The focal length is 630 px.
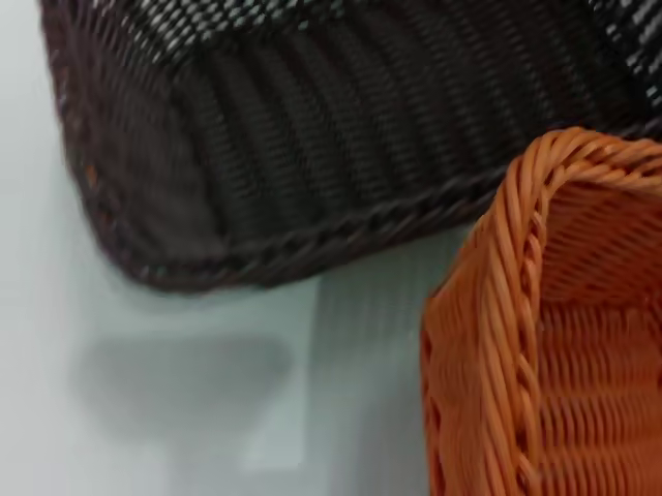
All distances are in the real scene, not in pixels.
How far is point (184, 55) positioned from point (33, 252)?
157 millimetres

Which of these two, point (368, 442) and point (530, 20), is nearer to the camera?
point (368, 442)

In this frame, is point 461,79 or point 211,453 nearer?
point 211,453

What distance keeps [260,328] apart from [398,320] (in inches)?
3.02

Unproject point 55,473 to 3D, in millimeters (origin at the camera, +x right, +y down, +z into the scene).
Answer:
(-135, 113, 320)

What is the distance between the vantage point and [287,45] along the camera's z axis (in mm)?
421

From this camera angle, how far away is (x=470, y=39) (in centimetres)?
42.3

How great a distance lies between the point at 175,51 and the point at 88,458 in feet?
0.824

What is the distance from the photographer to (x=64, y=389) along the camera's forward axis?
0.334 m

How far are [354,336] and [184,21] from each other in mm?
231

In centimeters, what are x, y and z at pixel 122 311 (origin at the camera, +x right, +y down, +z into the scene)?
(-11.2, 3.4, 35.1)

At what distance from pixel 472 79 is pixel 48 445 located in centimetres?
32.8

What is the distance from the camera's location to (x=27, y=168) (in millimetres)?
379

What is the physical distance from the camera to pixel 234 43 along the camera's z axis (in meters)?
0.420

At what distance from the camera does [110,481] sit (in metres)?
0.318

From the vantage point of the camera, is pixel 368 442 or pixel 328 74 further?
pixel 328 74

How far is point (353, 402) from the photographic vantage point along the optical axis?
0.333 m

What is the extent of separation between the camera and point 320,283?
0.354m

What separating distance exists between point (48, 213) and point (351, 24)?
0.230 m

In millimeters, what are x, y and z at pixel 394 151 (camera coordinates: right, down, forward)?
(43, -61, 388)

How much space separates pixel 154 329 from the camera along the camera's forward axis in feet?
1.140
